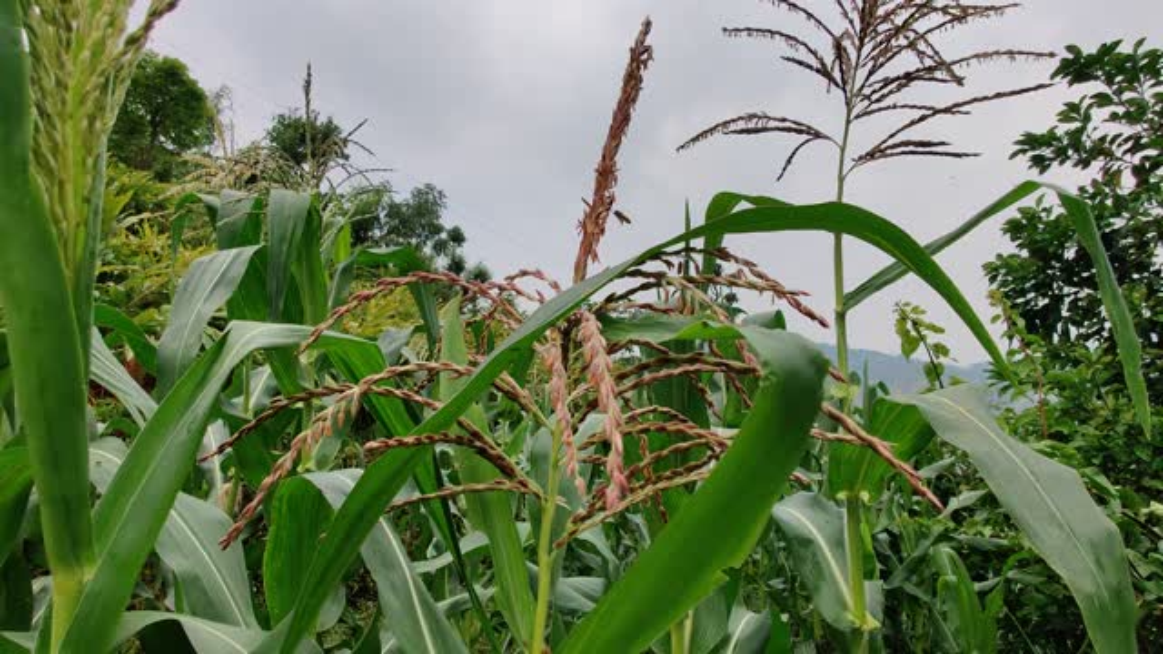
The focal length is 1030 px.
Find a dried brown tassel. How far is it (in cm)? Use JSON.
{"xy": [611, 155], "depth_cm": 82.1}
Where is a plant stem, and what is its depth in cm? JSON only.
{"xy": [840, 255], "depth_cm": 127.1}
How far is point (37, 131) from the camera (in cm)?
67.1
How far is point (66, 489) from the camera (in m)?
0.69
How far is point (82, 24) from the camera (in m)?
0.67
